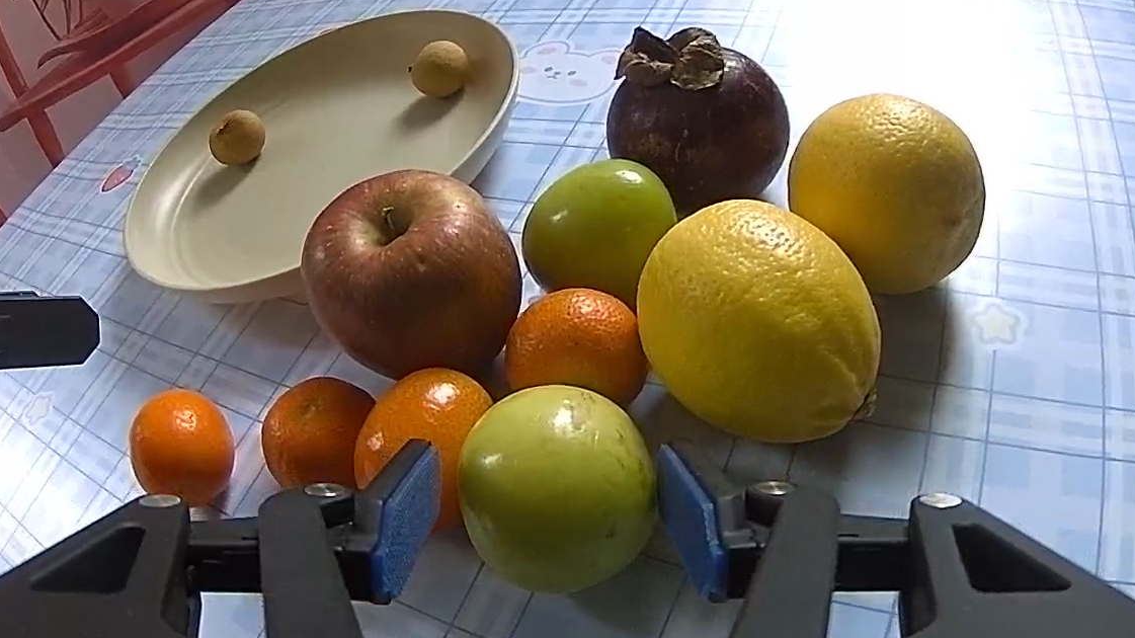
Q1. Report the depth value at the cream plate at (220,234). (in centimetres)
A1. roughly 32.7 cm

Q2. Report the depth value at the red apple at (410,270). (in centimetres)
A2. roughly 19.8 cm

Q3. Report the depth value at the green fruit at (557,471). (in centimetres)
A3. roughly 13.4 cm

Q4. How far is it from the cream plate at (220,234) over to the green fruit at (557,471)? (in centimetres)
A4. roughly 25.1 cm

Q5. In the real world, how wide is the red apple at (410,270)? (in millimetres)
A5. roughly 62 mm

